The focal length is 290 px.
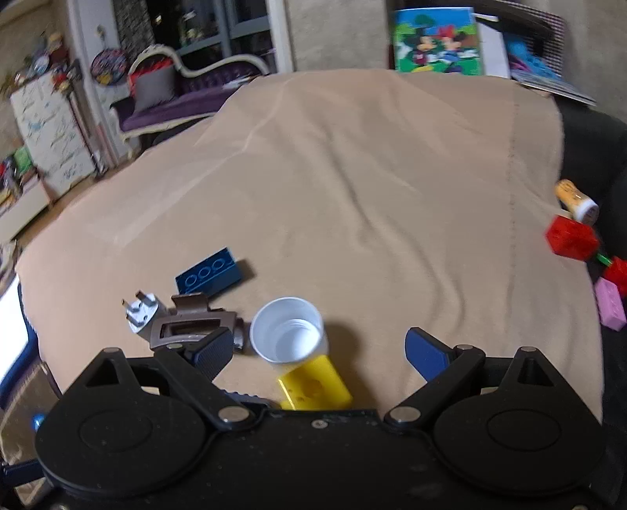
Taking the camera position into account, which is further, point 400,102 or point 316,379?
point 400,102

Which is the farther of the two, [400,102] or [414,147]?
[400,102]

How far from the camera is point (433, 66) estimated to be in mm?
622

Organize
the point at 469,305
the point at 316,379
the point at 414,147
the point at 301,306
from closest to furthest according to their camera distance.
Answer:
the point at 316,379, the point at 301,306, the point at 469,305, the point at 414,147

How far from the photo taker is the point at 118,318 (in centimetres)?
26.7

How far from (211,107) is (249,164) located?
1.29m

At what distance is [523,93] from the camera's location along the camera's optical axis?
0.43m

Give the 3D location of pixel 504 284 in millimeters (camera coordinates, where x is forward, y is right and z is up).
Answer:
(241, 176, -24)

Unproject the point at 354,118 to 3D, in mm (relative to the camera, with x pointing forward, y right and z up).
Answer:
(490, 61, 258)

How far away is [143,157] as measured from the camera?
75.6 centimetres

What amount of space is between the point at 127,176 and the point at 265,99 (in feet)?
1.41

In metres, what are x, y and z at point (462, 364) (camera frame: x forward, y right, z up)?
(0.076, 0.042, -0.031)

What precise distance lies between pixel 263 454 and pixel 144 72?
2684mm

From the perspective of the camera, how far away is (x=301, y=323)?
20.1 centimetres

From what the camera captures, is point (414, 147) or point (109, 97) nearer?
point (414, 147)

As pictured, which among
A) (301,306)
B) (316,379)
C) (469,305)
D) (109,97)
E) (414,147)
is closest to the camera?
(316,379)

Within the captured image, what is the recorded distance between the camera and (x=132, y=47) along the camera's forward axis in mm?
1598

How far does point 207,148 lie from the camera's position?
59.9cm

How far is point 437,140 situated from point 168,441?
0.53 metres

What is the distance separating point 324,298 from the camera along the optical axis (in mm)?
245

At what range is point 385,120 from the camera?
487mm

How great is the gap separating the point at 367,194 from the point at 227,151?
1.091ft

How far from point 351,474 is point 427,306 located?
0.21 m
